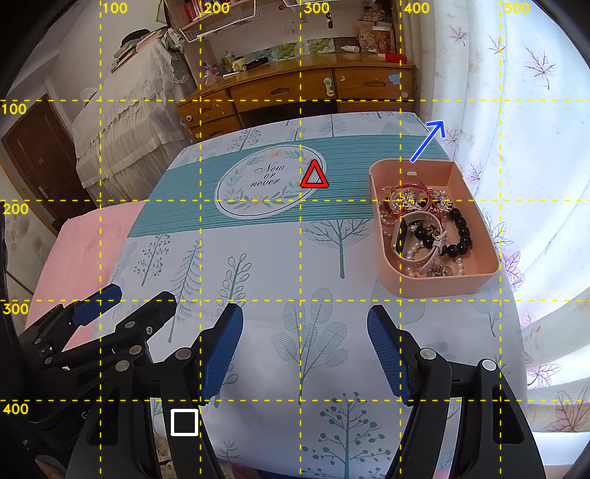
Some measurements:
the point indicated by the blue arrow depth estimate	54.0 cm
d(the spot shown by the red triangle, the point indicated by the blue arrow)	54.3 cm
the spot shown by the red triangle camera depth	35.9 cm
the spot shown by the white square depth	4.3 cm
